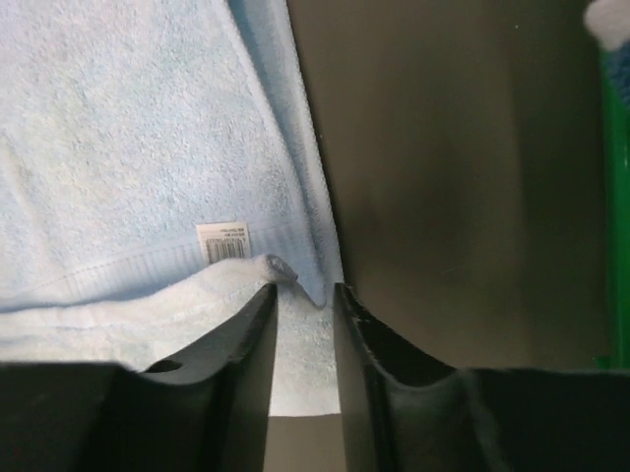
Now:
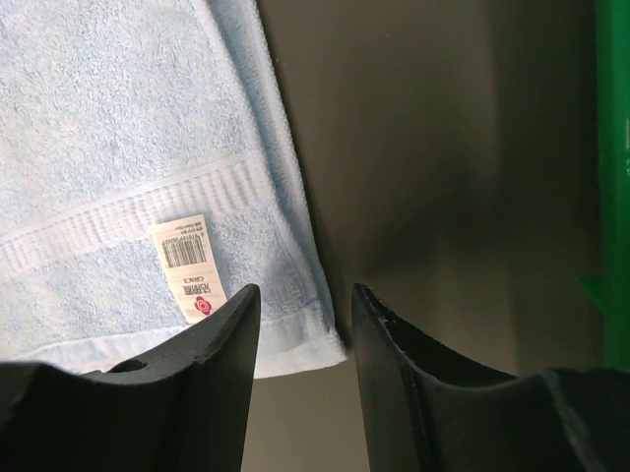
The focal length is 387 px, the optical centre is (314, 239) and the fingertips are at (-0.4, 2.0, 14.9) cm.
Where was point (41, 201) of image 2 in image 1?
[102, 242]
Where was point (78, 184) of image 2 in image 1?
[136, 230]
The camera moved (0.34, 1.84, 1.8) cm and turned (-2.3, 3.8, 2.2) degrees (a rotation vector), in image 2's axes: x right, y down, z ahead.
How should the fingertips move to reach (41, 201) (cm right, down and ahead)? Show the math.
In image 1: (102, 242)
Lens distortion: small
With the camera's turn undone = (102, 242) rotated by (2.3, -3.8, -2.2) degrees = (67, 235)
Disparity in y = 235 - 201 = 34 px
Pixels from centre = 235 - 239 = -4 px
Depth = (focal length * move down - pixels from centre * move ahead) / disparity = (387 * 1.84 - (-4) * 1.8) / 34 = (712.08 - (-7.2)) / 34 = 719.28 / 34 = 21.2 cm
Right of the camera ≈ -15.2 cm
Down from the camera ≈ -2.1 cm
From the fingertips = (right, down, depth) - fingertips = (-15.2, -2.1, 21.2) - (-0.4, 2.0, 14.9) = (-14.8, -4.1, 6.3) cm
Between the fingers? no
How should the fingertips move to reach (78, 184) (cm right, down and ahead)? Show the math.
In image 1: (136, 230)
Lens distortion: small
With the camera's turn undone = (136, 230) rotated by (2.3, -3.8, -2.2) degrees = (103, 221)
Disparity in y = 221 - 184 = 37 px
Pixels from centre = 221 - 239 = -18 px
Depth = (focal length * move down - pixels from centre * move ahead) / disparity = (387 * 1.84 - (-18) * 1.8) / 37 = (712.08 - (-32.4)) / 37 = 744.48 / 37 = 20.1 cm
Right of the camera = (x - centre x) * depth / focal length = (78 - 314) * 20.1 / 387 = -12.3 cm
Down from the camera = (y - centre y) * depth / focal length = (184 - 239) * 20.1 / 387 = -2.9 cm
From the fingertips = (right, down, depth) - fingertips = (-12.3, -2.9, 20.1) - (-0.4, 2.0, 14.9) = (-11.9, -4.9, 5.2) cm
Between the fingers? no
